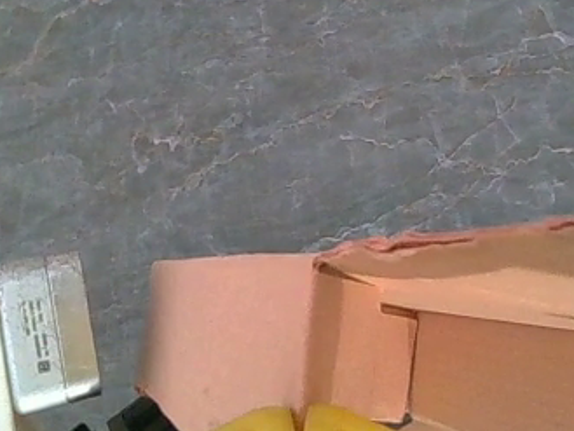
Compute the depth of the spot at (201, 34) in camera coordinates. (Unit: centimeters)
42.5cm.
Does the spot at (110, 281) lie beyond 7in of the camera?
Yes.
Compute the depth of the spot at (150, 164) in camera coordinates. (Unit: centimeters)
41.6cm.
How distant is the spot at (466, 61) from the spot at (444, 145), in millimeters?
45mm.
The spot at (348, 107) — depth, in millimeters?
363mm.
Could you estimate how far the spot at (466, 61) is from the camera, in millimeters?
339mm.
